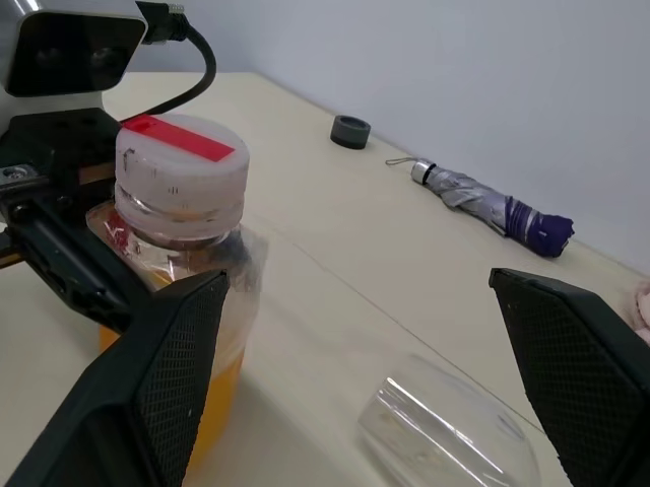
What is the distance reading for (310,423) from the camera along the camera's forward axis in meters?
0.248

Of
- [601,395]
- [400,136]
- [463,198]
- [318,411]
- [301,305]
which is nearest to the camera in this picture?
[601,395]

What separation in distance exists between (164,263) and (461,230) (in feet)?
1.508

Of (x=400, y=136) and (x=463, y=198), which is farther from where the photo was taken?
(x=400, y=136)

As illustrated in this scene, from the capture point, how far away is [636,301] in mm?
428

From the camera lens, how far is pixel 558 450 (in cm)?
7.5

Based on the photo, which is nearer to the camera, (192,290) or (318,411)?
(192,290)

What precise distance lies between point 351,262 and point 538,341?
32.0 centimetres

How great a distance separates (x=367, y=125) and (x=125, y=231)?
0.605m

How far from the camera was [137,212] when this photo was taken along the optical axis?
11.4 cm

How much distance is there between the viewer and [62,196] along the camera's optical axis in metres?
0.140

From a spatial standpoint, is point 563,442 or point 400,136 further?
point 400,136

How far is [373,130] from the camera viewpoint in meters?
0.739

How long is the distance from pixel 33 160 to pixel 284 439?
0.629 ft

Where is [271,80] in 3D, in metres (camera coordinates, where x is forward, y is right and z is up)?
(0.865, -0.107, 0.354)

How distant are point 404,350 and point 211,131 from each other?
24.9cm

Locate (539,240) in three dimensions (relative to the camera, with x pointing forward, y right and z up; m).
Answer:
(0.504, 0.277, 0.004)

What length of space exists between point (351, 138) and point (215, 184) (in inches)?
22.55

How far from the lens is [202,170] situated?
0.108m

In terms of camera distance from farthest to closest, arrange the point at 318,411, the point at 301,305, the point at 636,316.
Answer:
the point at 636,316, the point at 301,305, the point at 318,411

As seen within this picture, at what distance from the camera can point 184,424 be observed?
71 mm

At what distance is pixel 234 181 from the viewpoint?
0.378 ft

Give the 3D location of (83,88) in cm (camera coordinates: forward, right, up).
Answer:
(15.4, -9.2, 6.0)
